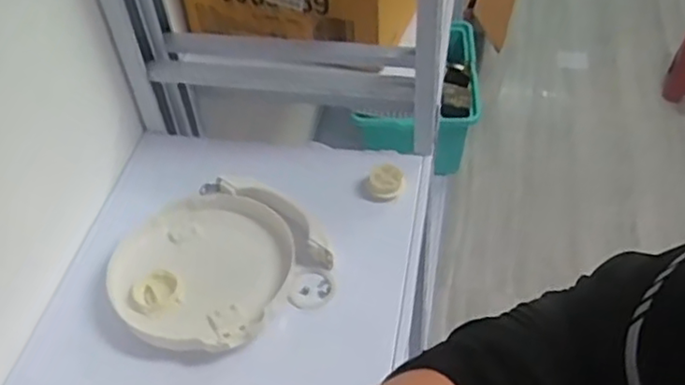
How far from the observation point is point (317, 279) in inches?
31.00

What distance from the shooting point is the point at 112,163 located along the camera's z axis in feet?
3.110

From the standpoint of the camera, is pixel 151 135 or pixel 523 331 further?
pixel 151 135

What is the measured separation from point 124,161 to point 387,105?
0.379 metres

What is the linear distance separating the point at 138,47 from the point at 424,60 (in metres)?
0.381

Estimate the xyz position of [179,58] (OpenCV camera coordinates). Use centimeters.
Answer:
(-23.3, -19.1, 97.4)

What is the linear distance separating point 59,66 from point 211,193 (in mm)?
238

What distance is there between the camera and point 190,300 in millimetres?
767

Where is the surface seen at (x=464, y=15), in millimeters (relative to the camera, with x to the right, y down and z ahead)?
(478, -694, 2676)

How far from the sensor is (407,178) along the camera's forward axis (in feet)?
2.868

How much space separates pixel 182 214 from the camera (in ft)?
2.848

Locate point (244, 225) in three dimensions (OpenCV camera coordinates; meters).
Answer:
(-0.123, 0.042, 0.862)

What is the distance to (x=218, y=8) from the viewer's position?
1.099 metres

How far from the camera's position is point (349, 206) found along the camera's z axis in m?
0.875

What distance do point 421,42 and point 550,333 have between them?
0.562 m

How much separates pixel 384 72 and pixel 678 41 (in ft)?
5.452

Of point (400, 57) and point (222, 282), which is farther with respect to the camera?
point (400, 57)

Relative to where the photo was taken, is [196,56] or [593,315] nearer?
[593,315]

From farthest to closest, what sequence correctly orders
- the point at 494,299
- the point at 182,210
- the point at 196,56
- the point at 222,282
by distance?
the point at 494,299
the point at 196,56
the point at 182,210
the point at 222,282

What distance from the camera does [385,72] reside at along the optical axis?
0.911 metres

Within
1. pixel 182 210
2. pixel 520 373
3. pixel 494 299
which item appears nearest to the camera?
pixel 520 373

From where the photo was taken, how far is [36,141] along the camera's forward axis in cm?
84.3

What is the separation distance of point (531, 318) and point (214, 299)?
1.405ft
